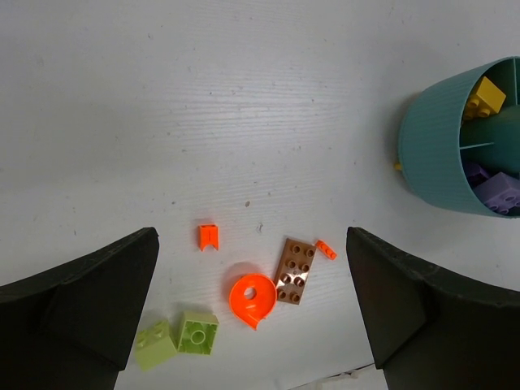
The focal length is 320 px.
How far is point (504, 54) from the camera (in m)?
0.410
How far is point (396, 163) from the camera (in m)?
0.363
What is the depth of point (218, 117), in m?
0.301
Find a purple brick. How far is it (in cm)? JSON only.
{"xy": [499, 192], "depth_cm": 27.9}
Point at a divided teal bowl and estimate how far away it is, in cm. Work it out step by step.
Location: (431, 160)
Edges: (457, 211), (458, 75)
Span in the image = √((458 - 457)² + (211 - 75)²) = 136 px
Actual span ≈ 13.2 cm
Distance from the camera = focal length × actual span / span in the image = 320 × 13.2 / 136 = 31.1 cm
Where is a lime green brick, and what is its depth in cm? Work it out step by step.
Location: (156, 348)
Edges: (135, 354), (171, 336)
Span in the image = √((171 - 135)² + (354 - 336)²) = 40 px
Actual span ≈ 3.2 cm
Distance from the camera = focal length × actual span / span in the image = 320 × 3.2 / 40 = 25.6 cm
